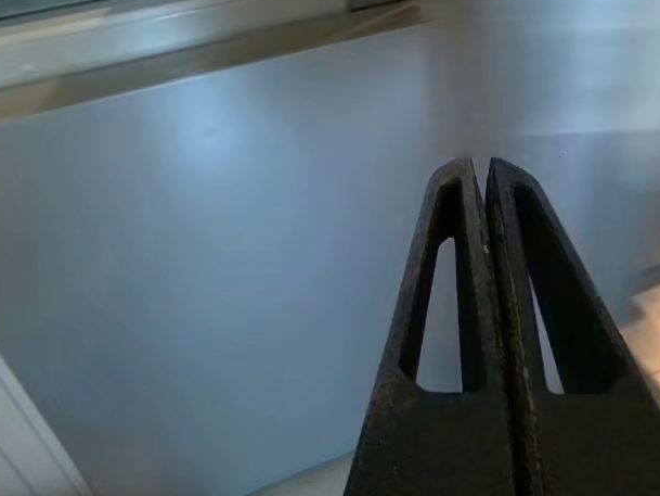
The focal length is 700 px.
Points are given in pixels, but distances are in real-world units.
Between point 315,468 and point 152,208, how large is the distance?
63.6 cm

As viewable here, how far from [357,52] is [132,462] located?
0.676m

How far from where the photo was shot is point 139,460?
107.2 centimetres

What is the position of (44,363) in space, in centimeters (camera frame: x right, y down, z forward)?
(-33.0, 13.2, 89.4)

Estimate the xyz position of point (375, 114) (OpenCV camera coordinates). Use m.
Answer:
(0.054, -0.154, 0.804)

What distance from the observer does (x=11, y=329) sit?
846 mm

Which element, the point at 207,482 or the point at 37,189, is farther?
the point at 207,482

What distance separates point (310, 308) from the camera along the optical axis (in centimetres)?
97.5

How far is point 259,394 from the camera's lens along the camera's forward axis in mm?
1060

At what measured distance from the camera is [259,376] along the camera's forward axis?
3.379 ft

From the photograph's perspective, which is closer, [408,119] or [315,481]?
[408,119]

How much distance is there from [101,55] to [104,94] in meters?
0.059

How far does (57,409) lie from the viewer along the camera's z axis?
0.952m

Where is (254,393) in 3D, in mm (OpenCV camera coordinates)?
(-103, 204, 1050)

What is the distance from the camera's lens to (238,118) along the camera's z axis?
75.4 cm

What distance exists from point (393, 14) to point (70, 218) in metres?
0.404

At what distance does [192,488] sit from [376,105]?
69.6 cm

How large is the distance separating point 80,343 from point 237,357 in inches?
7.88

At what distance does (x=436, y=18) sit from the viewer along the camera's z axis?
29.00 inches

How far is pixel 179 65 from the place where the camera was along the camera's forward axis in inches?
28.58

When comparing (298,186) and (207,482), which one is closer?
(298,186)
